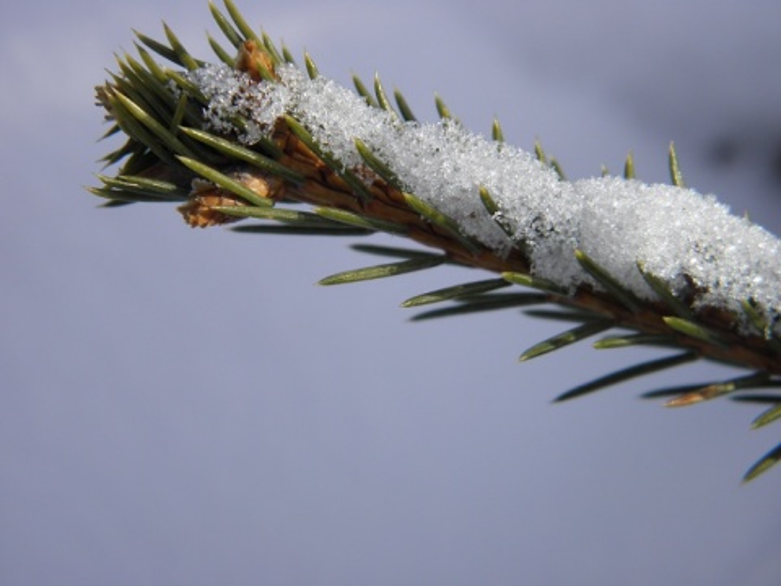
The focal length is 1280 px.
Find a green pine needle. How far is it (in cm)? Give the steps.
Position in the image: (383, 271)
Endpoints: (318, 282), (445, 259)
Span in pixels = sqrt((445 - 318)^2 + (282 - 259)^2) = 129 px
Actual span: about 1.4 cm
Distance = focal length * actual span / span in pixels = 1280 * 1.4 / 129 = 13.9 cm
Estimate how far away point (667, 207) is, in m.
0.14
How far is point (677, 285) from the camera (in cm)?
13.7
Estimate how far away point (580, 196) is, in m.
0.14
